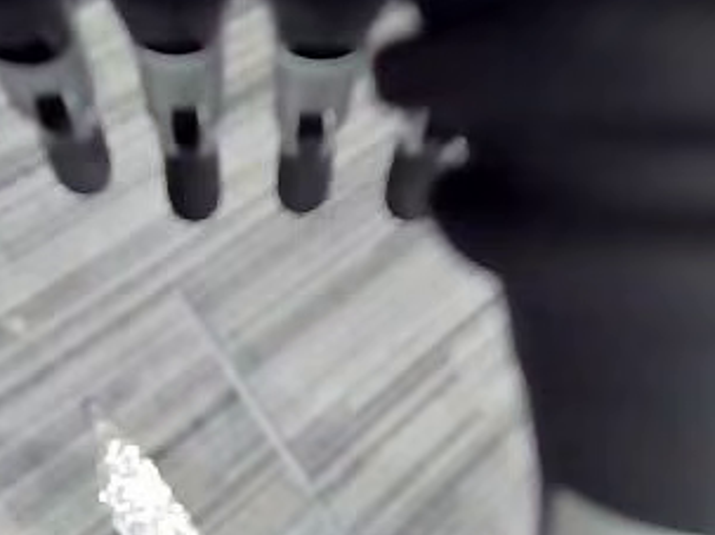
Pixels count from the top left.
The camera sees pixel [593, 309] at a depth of 115mm.
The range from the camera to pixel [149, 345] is 636mm.
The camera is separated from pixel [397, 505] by 762mm.
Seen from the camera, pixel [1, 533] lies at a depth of 529mm.
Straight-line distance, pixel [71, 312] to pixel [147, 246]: 97mm.
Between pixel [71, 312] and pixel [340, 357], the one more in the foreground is pixel [71, 312].
